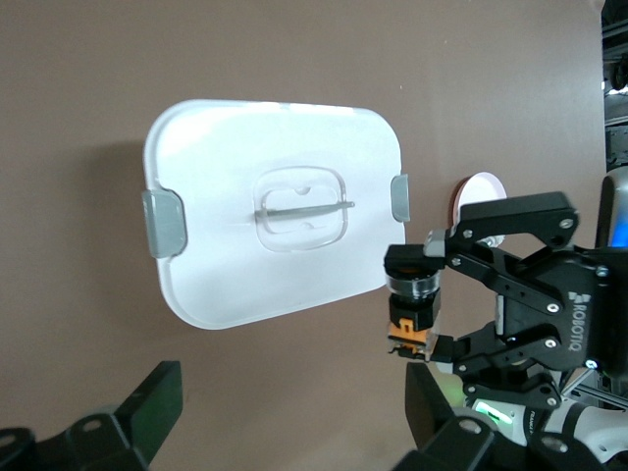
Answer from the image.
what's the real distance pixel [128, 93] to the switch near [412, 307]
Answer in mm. 435 mm.
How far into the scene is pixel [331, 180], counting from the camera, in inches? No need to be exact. 18 in.
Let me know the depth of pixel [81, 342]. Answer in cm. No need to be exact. 47 cm.
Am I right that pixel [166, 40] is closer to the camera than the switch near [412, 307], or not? No.
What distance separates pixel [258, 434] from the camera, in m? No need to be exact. 0.60 m.
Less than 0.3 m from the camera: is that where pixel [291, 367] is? No.
